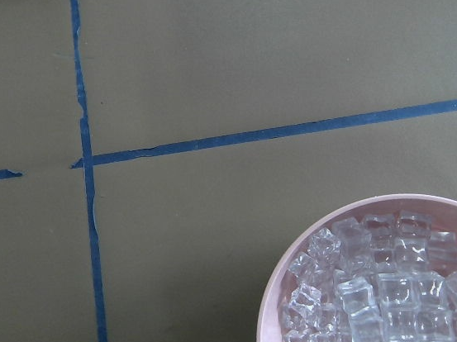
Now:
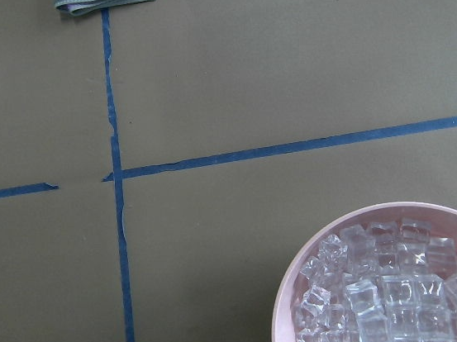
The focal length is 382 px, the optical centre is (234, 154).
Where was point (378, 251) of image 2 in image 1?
[373, 246]
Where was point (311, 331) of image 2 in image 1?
[300, 333]
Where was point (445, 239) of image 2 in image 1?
[446, 234]
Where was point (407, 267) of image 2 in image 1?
[406, 264]
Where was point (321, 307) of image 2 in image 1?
[311, 308]
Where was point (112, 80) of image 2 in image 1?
[81, 55]
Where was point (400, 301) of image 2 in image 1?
[397, 301]
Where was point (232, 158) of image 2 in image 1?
[215, 143]
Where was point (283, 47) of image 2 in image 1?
[271, 21]
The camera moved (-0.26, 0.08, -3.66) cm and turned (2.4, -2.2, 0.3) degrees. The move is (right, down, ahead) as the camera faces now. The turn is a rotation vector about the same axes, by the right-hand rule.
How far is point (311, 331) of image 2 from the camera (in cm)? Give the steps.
Same point in image 1: (300, 333)
Lens distortion: small
Corrected for the turn = (300, 333) rotated by (-2.4, 2.2, -0.3) degrees = (318, 354)
Shift in y = 354 - 331 = 23 px
Pixels from centre = 354 - 154 = 200 px
Depth = (focal length · move down - pixels from centre · move ahead) / shift = (382 · 0.08 - 200 · (-3.66)) / 23 = (30.56 - (-732)) / 23 = 762.56 / 23 = 33.2 cm
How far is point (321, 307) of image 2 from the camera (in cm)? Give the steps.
Same point in image 1: (311, 308)
Lens distortion: small
Corrected for the turn = (311, 308) rotated by (-2.4, 2.2, -0.3) degrees = (329, 328)
Shift in y = 328 - 307 = 21 px
Pixels from centre = 328 - 154 = 174 px
Depth = (focal length · move down - pixels from centre · move ahead) / shift = (382 · 0.08 - 174 · (-3.66)) / 21 = (30.56 - (-636.84)) / 21 = 667.4 / 21 = 31.8 cm
